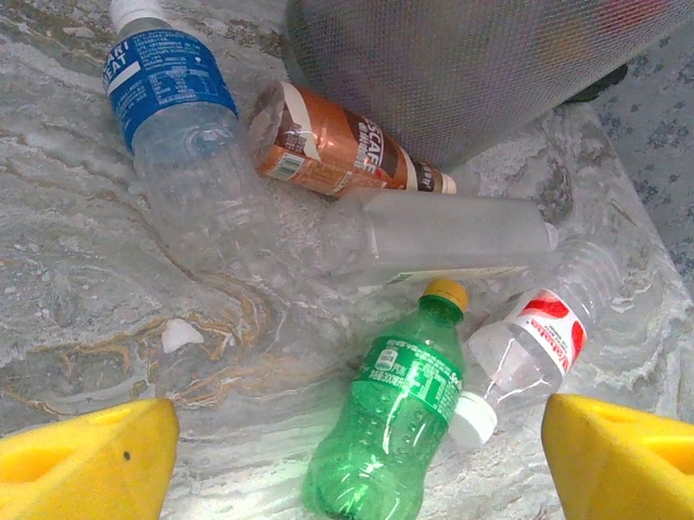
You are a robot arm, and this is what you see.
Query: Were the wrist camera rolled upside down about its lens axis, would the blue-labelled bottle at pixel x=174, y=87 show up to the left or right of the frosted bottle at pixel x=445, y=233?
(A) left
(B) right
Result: B
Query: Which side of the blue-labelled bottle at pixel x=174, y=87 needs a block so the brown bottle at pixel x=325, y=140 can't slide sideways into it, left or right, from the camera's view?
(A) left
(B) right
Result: B
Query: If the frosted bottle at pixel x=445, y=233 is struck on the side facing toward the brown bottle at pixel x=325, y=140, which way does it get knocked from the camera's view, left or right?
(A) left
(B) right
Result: B
